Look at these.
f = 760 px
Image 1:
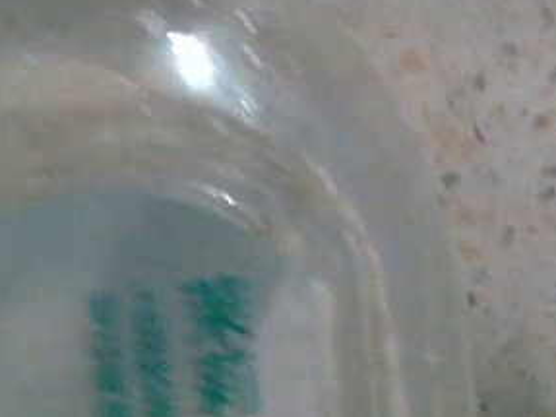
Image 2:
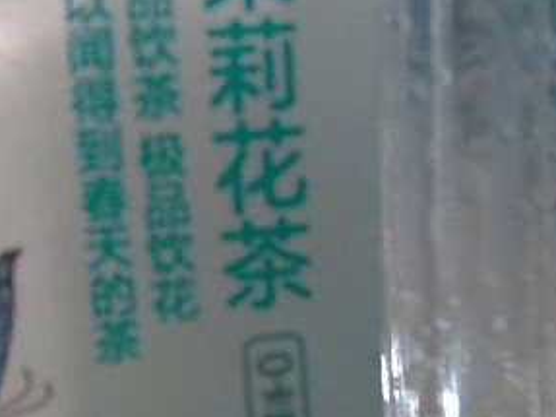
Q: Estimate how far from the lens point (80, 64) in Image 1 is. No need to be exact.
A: Approximately 10 centimetres.
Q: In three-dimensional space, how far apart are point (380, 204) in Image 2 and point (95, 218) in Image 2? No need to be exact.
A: Approximately 2 centimetres.
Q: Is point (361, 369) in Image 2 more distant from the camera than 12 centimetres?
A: No.
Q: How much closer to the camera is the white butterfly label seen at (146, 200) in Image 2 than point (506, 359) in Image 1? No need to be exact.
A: 6 centimetres.
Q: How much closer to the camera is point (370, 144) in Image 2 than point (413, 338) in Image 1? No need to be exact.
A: 5 centimetres.
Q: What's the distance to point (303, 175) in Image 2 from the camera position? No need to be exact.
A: Approximately 6 centimetres.
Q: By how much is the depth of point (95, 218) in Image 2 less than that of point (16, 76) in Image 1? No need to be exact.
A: 4 centimetres.
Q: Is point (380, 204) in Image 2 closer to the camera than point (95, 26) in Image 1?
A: Yes.
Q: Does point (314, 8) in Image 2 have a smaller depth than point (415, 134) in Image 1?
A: Yes.
